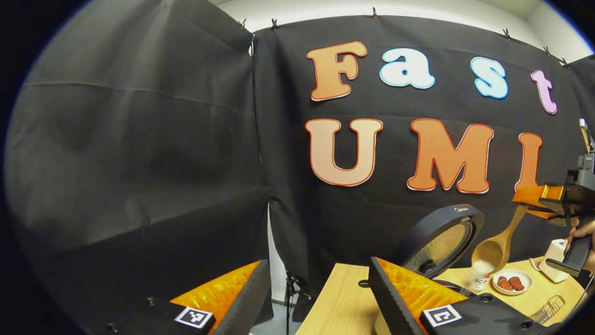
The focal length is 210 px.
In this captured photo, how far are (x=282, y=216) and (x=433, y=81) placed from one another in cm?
100.0

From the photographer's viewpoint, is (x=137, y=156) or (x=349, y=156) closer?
(x=137, y=156)

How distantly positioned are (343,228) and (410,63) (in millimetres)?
888

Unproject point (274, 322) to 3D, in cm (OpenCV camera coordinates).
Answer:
(-19.8, 124.9, 109.8)

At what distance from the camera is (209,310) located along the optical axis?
74mm

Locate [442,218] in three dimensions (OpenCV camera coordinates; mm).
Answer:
(240, 96, 279)

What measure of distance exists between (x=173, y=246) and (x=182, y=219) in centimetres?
9.7

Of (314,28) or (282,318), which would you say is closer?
(314,28)

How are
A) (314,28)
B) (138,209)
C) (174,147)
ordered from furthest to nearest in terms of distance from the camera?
(314,28)
(174,147)
(138,209)

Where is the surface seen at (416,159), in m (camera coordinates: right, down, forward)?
(0.451, -0.035, 0.708)

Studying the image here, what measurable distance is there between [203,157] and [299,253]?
29.33 inches

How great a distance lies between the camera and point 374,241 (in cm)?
81.3

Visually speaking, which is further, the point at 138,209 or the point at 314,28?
the point at 314,28

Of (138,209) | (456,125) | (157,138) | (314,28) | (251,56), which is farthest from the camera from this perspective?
(251,56)

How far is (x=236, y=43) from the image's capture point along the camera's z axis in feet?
2.767

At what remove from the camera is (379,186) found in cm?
78.3

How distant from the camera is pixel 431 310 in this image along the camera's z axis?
0.189 ft

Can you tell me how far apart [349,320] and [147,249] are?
1.958ft

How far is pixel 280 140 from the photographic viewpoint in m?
0.974

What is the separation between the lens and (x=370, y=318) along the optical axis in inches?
17.08

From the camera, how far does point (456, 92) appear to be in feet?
2.044

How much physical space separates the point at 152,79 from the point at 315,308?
0.926 meters

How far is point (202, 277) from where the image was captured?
561 mm
